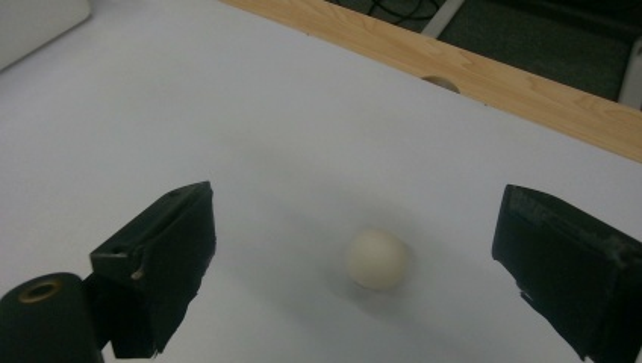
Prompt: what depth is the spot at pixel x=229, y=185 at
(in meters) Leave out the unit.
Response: 0.261

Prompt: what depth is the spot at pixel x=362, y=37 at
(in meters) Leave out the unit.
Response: 0.383

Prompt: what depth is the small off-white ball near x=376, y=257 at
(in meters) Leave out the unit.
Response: 0.195

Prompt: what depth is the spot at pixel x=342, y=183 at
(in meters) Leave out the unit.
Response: 0.262

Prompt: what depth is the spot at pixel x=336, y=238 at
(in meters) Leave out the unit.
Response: 0.239

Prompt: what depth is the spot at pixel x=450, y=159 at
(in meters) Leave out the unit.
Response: 0.276

